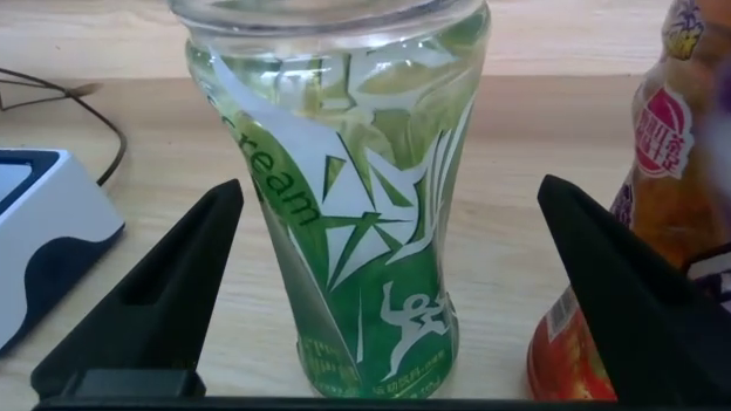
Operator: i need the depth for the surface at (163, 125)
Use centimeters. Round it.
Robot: About 41 centimeters
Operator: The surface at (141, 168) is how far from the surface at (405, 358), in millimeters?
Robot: About 321 millimeters
